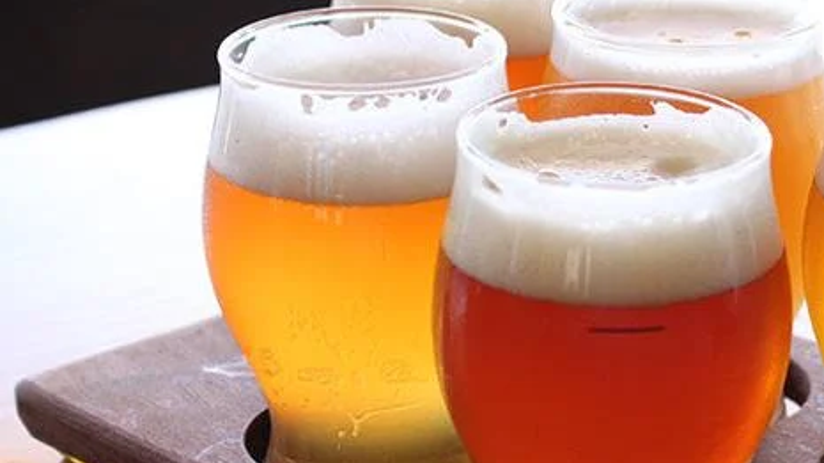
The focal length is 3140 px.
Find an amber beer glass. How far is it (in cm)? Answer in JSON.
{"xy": [612, 330], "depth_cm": 61.5}
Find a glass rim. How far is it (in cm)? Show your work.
Position in the image: (610, 89)
Edges: (465, 114), (762, 121)
Size in pixels = √((762 - 465)² + (121 - 114)²) = 297 px
Physical size ≈ 6.0 cm
Depth = focal length · physical size / size in pixels = 3140 · 6.0 / 297 = 63.4 cm
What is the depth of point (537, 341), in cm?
61.8
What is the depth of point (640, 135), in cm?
65.9
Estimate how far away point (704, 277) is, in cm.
62.1
